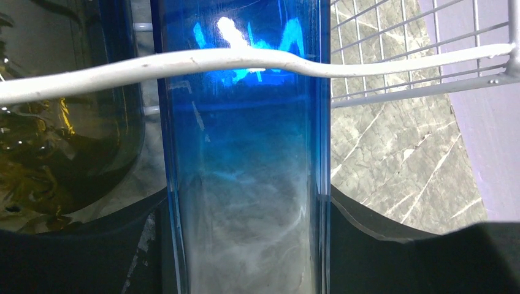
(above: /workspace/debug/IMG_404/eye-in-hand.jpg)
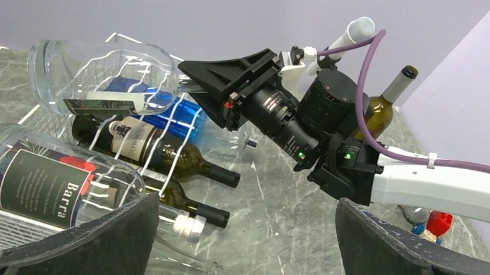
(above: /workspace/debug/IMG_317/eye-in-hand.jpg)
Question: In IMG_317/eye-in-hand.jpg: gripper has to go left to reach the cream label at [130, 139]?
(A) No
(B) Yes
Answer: (B) Yes

